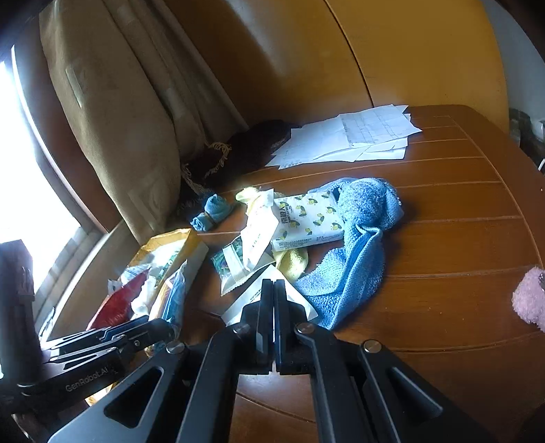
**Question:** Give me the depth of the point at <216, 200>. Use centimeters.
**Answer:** 34.8 cm

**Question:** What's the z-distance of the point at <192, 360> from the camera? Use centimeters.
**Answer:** 6.2 cm

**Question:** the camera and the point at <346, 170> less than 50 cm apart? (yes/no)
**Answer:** Yes

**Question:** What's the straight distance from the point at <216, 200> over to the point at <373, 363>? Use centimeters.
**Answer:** 33.2 cm

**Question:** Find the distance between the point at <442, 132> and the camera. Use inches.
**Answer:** 10.7 in

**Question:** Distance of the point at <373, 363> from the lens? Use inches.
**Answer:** 2.0 in

